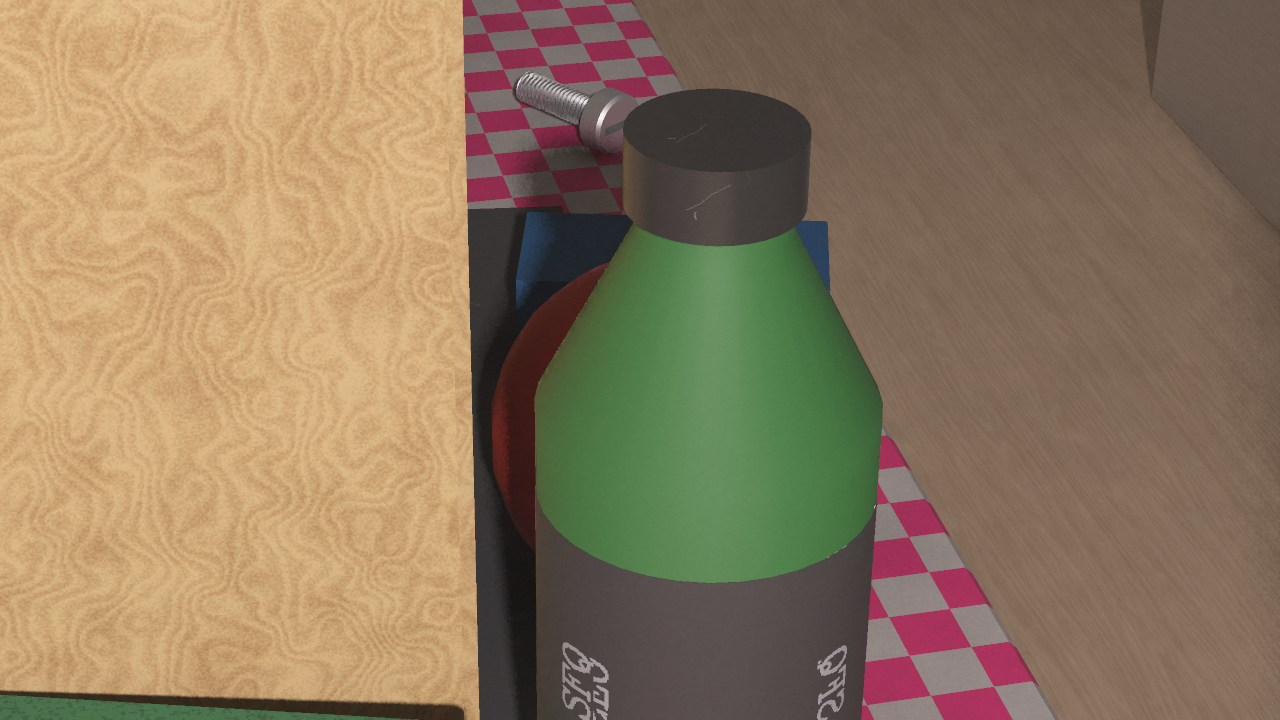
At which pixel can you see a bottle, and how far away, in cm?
(707, 444), 41.8 cm

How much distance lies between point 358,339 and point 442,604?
0.213 ft

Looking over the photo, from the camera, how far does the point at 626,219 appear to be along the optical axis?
2.234 feet

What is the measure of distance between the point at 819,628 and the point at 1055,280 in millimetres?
1576

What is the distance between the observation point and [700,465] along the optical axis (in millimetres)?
418

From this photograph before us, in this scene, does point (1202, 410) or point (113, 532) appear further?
point (1202, 410)

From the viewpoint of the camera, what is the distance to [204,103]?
467 mm

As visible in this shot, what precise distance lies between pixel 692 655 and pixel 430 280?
0.098m

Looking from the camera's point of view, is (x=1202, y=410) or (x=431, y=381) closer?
(x=431, y=381)

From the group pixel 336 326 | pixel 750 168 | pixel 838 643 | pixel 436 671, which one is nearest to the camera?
pixel 750 168

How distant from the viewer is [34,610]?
517 mm

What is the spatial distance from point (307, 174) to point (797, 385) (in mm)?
109

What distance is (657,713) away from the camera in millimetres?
443

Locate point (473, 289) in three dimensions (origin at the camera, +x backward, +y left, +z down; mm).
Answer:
(-710, 45, -19)

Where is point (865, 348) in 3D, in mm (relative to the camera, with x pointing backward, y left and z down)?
(-1897, -163, -8)

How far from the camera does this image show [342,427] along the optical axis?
506 mm

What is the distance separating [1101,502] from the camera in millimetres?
1732

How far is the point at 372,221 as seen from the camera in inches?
19.04
